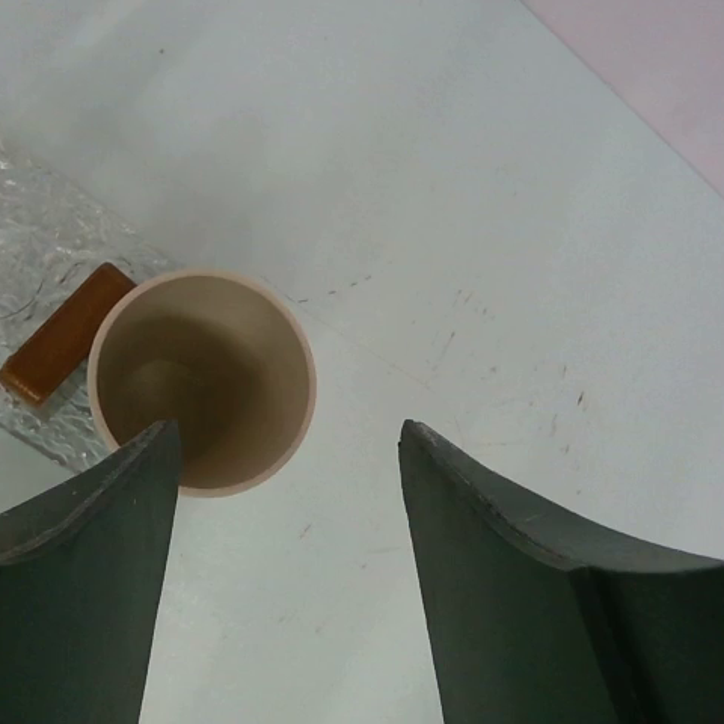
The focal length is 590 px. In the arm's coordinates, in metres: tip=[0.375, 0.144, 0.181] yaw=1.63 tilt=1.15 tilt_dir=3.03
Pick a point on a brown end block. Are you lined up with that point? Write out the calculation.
Brown end block: pixel (33, 373)
Where the gripper would land if it went straight down: (216, 457)
Offset right in the picture ≈ -0.067 m
Offset up in the picture ≈ 0.027 m
Picture right, in the arm's axes = (cos(yaw), sin(yaw)) = (cos(1.63), sin(1.63)) = (-0.059, 0.998)
Picture up, in the arm's axes = (-sin(yaw), cos(yaw)) = (-0.998, -0.059)
Move = offset right · picture right + offset up · picture up = -0.067 · (-0.059, 0.998) + 0.027 · (-0.998, -0.059) = (-0.023, -0.068) m
New position = tip + move = (0.375, 0.144) + (-0.023, -0.068) = (0.352, 0.076) m
Distance to move = √((-0.023)² + (-0.068)²) = 0.072 m
Lined up (within 0.02 m)? 0.072 ≥ 0.02, so no
